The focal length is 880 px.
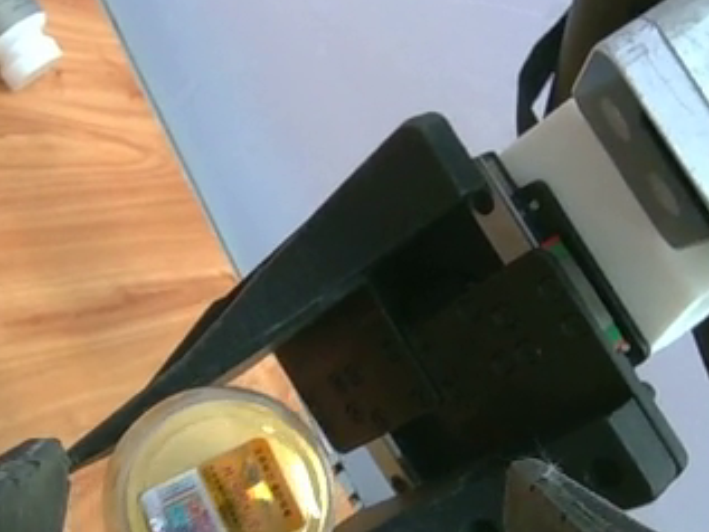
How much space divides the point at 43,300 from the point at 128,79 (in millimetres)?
270

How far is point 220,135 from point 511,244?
0.623 meters

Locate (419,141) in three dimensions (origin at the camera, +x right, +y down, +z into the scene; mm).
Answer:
(14, -27, 196)

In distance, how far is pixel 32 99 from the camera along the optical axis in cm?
57.9

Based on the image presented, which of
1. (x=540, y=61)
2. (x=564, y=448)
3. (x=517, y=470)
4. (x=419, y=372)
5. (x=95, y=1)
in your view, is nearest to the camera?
(x=517, y=470)

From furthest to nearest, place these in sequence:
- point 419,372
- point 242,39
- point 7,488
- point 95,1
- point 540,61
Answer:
point 242,39 → point 95,1 → point 540,61 → point 419,372 → point 7,488

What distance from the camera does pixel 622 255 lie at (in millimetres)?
205

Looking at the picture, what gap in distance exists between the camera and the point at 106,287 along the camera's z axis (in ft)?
1.802

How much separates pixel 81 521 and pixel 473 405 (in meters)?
0.289

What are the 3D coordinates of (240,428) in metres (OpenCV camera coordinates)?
(-0.021, 0.029, 0.155)

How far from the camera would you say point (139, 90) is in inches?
28.19

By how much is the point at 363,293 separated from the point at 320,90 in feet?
1.817

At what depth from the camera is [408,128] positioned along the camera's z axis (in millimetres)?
197

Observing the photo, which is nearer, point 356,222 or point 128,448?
point 128,448

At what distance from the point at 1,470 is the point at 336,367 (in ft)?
0.441

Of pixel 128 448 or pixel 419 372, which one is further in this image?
pixel 419 372

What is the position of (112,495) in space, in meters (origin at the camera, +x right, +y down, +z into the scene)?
(-0.043, 0.041, 0.149)

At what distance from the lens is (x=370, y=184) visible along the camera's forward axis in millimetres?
203

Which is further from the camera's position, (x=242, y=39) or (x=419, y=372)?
(x=242, y=39)

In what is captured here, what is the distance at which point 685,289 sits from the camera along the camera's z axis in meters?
0.199

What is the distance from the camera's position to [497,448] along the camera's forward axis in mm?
222

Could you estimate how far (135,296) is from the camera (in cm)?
57.2

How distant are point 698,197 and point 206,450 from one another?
0.099 meters
